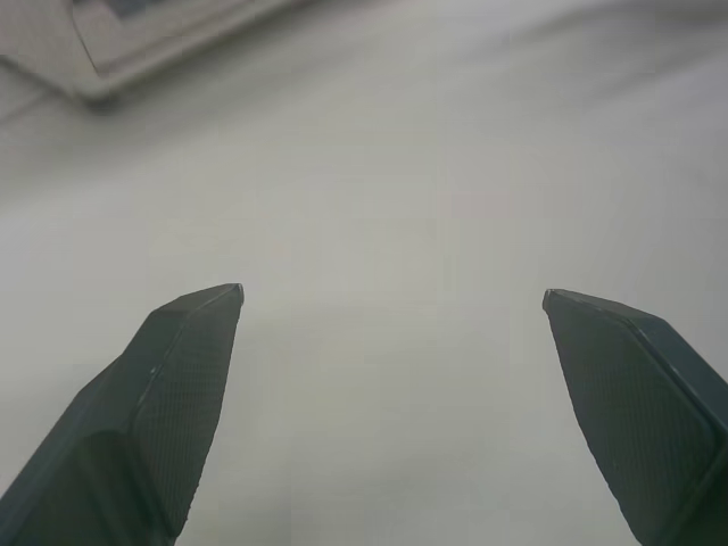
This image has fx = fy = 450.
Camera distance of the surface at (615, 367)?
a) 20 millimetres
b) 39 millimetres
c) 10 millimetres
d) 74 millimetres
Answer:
d
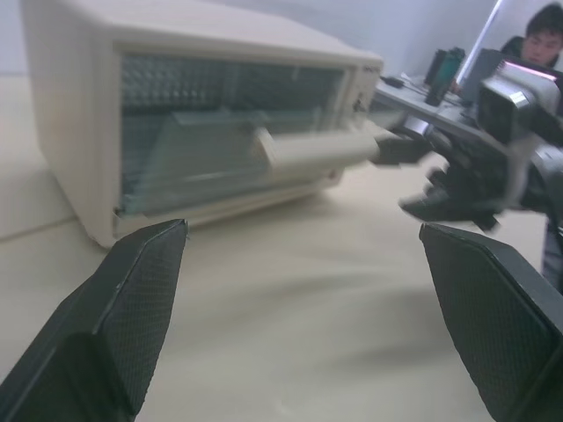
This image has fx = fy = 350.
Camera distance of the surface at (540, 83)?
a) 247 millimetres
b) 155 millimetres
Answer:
a
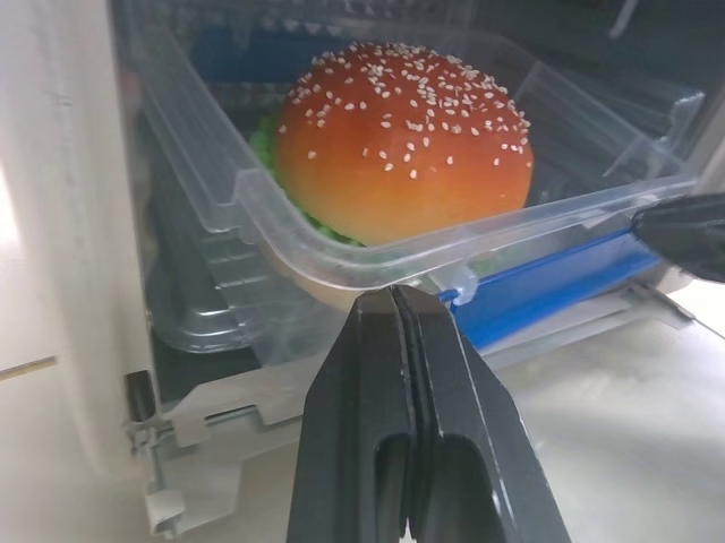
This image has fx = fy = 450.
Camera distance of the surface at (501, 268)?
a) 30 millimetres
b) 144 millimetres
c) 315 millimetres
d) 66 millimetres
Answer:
b
